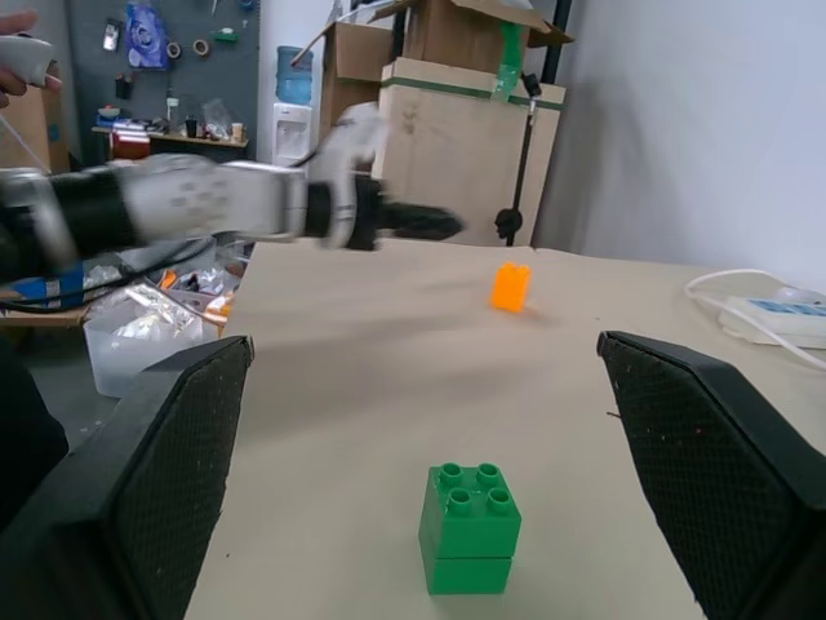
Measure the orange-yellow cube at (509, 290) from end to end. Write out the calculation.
Physical span ≈ 5.1 cm
Edges: (505, 310), (516, 263)
Span in pixels = √((516 - 505)² + (310 - 263)²) = 48 px
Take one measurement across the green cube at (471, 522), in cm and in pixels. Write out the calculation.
Physical span ≈ 3.7 cm
Edges: (471, 468), (471, 557)
Span in pixels = 557 - 468 = 89 px
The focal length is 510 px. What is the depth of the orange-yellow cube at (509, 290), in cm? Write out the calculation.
Distance = focal length · physical span / span in pixels = 510 · 5.1 / 48 = 54.2 cm
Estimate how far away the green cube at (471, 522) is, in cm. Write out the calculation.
Distance = focal length · physical span / span in pixels = 510 · 3.7 / 89 = 21.2 cm
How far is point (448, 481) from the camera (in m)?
0.216
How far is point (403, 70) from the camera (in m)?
1.182
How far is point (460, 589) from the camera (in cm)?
21.2
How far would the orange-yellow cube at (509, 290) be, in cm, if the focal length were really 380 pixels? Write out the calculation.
Distance = focal length · physical span / span in pixels = 380 · 5.1 / 48 = 40.4 cm
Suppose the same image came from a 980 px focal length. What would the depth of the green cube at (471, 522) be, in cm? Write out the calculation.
Distance = focal length · physical span / span in pixels = 980 · 3.7 / 89 = 40.7 cm
